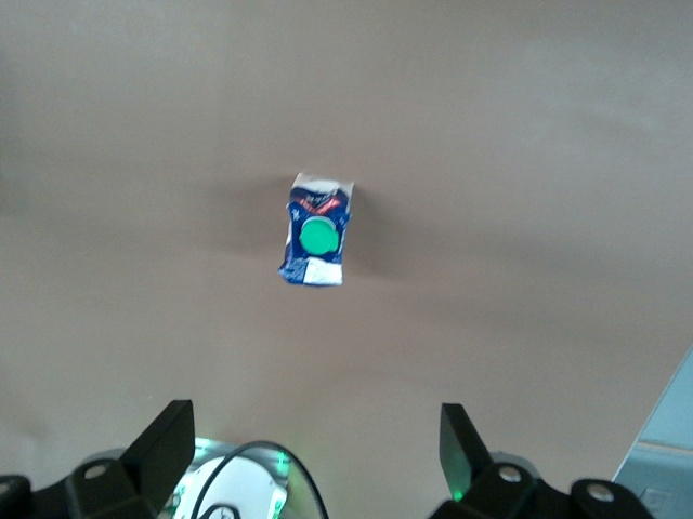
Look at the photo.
To face the green cap head-on, the hand should translate 0.015 m left and 0.054 m up.
The forward offset of the green cap from the gripper's fingertips along the gripper's pointing direction is 0.229 m.
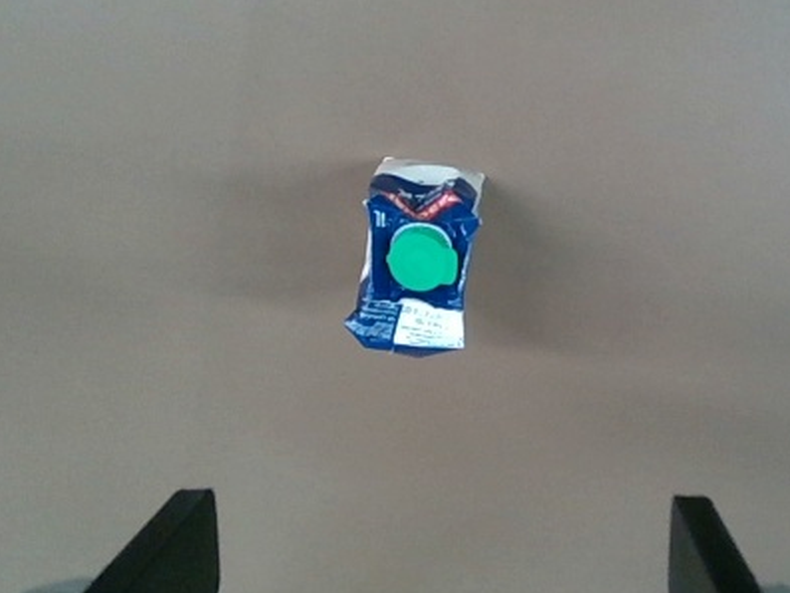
To face the green cap head-on, the hand should translate 0.028 m left and 0.023 m up.
The forward offset of the green cap from the gripper's fingertips along the gripper's pointing direction is 0.225 m.
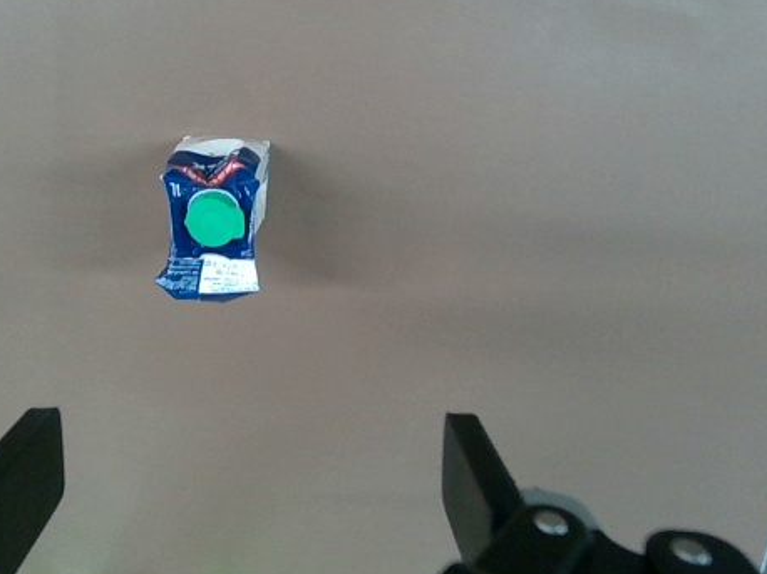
To face the green cap head-on, the hand should translate 0.038 m left and 0.017 m up.
The forward offset of the green cap from the gripper's fingertips along the gripper's pointing direction is 0.221 m.
